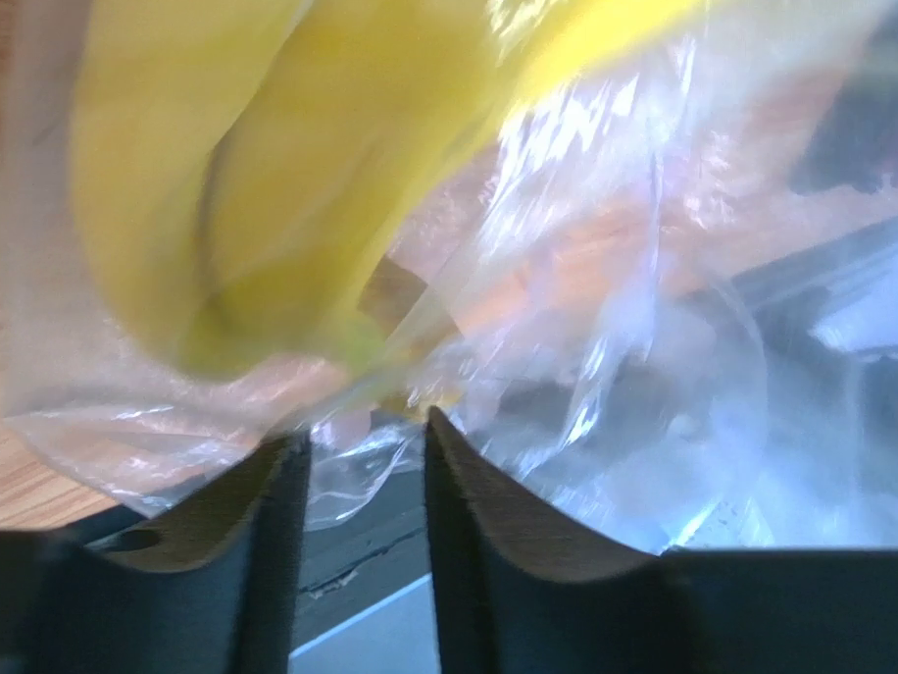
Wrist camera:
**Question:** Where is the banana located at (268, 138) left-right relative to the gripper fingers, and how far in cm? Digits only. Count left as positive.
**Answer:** +2.3

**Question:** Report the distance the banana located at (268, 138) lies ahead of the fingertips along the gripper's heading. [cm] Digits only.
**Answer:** 4.7

